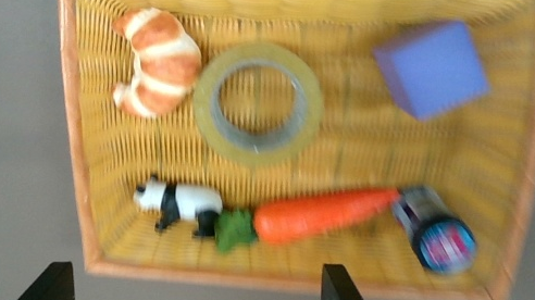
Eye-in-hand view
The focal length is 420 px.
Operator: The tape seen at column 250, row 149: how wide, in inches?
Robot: Approximately 4.4in.
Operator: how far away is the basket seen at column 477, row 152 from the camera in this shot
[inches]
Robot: Close to 15.2in.
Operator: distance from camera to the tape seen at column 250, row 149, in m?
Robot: Depth: 0.383m.
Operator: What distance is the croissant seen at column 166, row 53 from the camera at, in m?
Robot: It's 0.362m away.
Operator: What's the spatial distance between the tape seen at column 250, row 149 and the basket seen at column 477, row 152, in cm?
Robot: Approximately 21.1cm.
